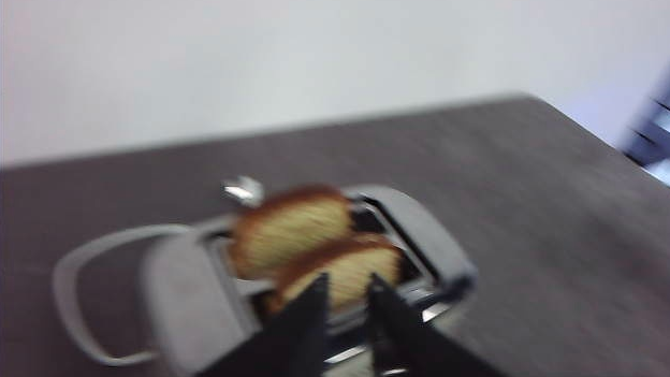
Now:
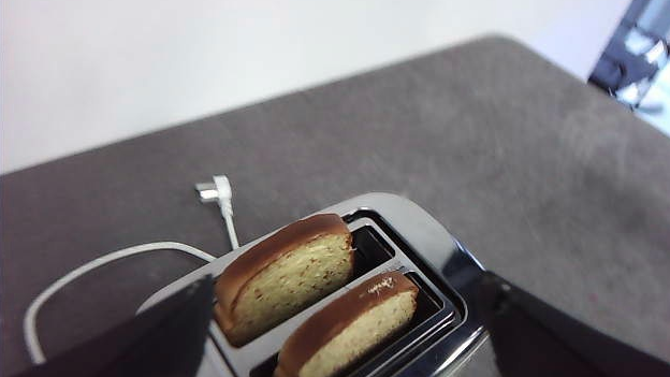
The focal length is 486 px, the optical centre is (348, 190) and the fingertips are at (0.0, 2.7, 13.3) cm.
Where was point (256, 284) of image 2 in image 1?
[261, 227]
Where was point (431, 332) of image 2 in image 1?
[409, 291]
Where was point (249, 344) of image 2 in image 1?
[253, 280]
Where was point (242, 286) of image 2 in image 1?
[251, 227]
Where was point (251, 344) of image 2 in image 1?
[255, 280]
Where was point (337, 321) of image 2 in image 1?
[319, 256]
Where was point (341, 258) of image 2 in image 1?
[341, 229]
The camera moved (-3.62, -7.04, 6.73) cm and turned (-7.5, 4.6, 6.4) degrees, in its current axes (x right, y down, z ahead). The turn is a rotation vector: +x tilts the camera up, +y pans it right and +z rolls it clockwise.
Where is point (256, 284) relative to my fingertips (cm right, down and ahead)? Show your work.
Match in image 1: (261, 227)
Lens distortion: small
Corrected for the turn = (261, 227) rotated by (7.5, -4.6, -6.4) degrees = (222, 175)
Disparity in y = 175 − 284 = -109 px
Pixels from centre = 175 − 190 = -15 px
Depth = (focal length × move down − pixels from centre × move ahead) / disparity = (486 × (-7.04) − (-15) × 6.73) / (-109) = (-3421.44 − (-100.95)) / (-109) = -3320.49 / (-109) = 30.5 cm
Right of the camera = (x − centre x) × depth / focal length = (256 − 348) × 30.5 / 486 = -5.8 cm
Down from the camera = (y − centre y) × depth / focal length = (284 − 190) × 30.5 / 486 = 5.9 cm
From the fingertips = (right, down, depth) − fingertips = (-5.8, 5.9, 30.5) − (0.0, 2.7, 13.3) = (-5.8, 3.2, 17.2) cm
Is that point where the fingertips would close? no
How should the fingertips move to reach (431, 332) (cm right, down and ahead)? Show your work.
Match in image 1: (409, 291)
Lens distortion: small
Corrected for the turn = (409, 291) rotated by (7.5, -4.6, -6.4) degrees = (376, 221)
Disparity in y = 221 − 332 = -111 px
Pixels from centre = 221 − 190 = 31 px
Depth = (focal length × move down − pixels from centre × move ahead) / disparity = (486 × (-7.04) − 31 × 6.73) / (-111) = (-3421.44 − 208.63) / (-111) = -3630.07 / (-111) = 32.7 cm
Right of the camera = (x − centre x) × depth / focal length = (431 − 348) × 32.7 / 486 = 5.6 cm
Down from the camera = (y − centre y) × depth / focal length = (332 − 190) × 32.7 / 486 = 9.6 cm
From the fingertips = (right, down, depth) − fingertips = (5.6, 9.6, 32.7) − (0.0, 2.7, 13.3) = (5.6, 6.9, 19.4) cm
Is that point where the fingertips would close? no
